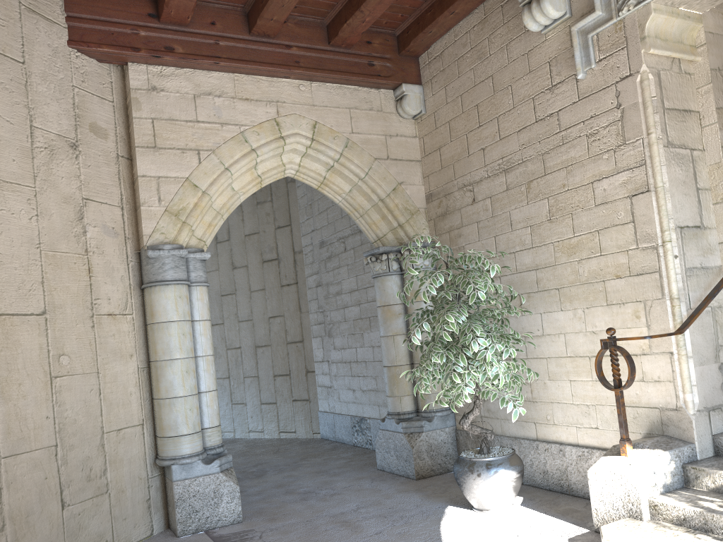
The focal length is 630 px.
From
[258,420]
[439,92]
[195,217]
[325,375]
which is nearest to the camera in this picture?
[195,217]

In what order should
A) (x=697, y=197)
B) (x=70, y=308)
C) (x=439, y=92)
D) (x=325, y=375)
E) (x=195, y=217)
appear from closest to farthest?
(x=697, y=197) → (x=70, y=308) → (x=195, y=217) → (x=439, y=92) → (x=325, y=375)

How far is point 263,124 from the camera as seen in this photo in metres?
4.30

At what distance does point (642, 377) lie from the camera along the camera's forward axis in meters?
3.23

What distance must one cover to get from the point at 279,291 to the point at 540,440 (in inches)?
161

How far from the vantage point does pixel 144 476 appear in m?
3.81

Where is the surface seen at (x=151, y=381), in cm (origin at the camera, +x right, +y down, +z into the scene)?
(-132, 51, 393)

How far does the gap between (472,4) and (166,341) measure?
9.61 feet

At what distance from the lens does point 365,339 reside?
19.4 ft

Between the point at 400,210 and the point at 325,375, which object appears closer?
the point at 400,210

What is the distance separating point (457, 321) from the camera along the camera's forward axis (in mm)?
3355

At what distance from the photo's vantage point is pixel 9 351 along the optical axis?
305 centimetres

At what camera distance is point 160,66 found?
13.2ft

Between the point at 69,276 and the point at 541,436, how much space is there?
116 inches

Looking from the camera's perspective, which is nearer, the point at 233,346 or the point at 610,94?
the point at 610,94

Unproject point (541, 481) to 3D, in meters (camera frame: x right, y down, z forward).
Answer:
(1.13, 1.14, 3.91)

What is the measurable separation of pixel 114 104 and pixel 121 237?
0.86m

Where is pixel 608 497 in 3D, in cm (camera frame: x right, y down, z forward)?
(117, 93, 296)

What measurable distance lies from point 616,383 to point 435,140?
7.98ft

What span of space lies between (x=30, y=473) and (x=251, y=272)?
464 cm

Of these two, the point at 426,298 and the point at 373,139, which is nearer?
the point at 426,298

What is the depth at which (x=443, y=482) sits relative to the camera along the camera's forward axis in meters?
4.36

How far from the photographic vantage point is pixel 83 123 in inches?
145
